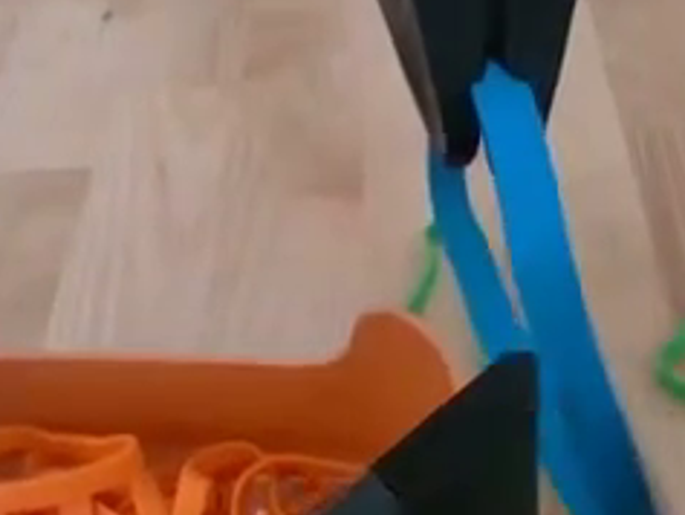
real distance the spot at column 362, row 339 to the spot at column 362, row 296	7 centimetres
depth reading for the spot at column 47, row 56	39 centimetres
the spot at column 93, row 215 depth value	33 centimetres
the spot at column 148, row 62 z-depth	38 centimetres
